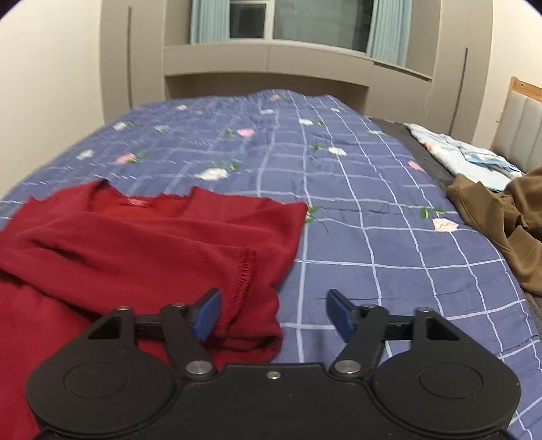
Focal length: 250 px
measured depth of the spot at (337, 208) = 31.5cm
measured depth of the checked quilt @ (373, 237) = 27.2cm
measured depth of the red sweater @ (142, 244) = 21.6cm
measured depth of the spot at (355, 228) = 28.2cm
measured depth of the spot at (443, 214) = 33.0cm
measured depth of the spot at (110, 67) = 123.2cm
